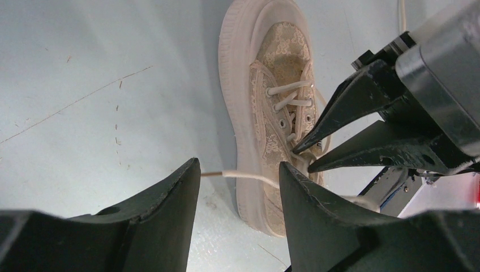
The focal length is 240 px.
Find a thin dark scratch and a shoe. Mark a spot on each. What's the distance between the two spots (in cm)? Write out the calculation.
Thin dark scratch: at (149, 67), depth ≈ 20.9 cm
Shoe: at (265, 65), depth ≈ 22.4 cm
Gap in the image plane ≈ 10.2 cm
Depth gap = 22.4 - 20.9 = 1.5 cm
Distance = √(gap in the image plane² + depth gap²) = √(10.2² + 1.5²) = 10.3 cm
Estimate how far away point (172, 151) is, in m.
0.230
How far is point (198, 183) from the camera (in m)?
0.149
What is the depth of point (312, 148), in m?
0.240
